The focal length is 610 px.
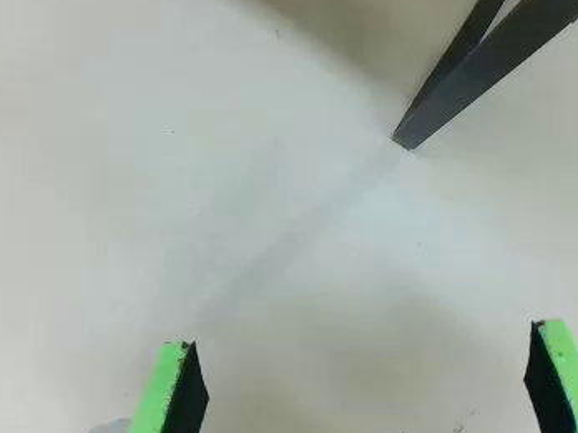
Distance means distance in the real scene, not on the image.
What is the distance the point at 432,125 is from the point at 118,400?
161 mm

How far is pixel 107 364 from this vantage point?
0.229 meters

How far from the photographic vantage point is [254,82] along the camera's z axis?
24.0cm

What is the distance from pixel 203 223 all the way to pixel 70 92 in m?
0.080

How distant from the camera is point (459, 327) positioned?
0.759 feet

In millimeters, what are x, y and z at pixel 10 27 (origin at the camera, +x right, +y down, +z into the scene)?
(-125, -84, 243)

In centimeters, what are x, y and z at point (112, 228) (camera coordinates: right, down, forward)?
(-7.0, 0.5, 23.4)

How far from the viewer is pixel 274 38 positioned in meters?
0.242

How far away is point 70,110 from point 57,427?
0.433ft

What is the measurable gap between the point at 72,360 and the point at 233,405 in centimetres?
6.7

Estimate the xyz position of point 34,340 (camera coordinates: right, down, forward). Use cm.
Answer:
(-10.4, 5.2, 22.9)

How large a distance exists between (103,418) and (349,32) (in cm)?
18.7

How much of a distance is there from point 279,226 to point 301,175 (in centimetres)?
2.2

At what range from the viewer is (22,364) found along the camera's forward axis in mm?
228

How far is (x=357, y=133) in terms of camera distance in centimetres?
23.8

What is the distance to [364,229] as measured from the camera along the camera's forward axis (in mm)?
235

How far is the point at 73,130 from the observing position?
0.781 ft

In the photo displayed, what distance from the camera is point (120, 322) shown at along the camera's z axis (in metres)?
0.231
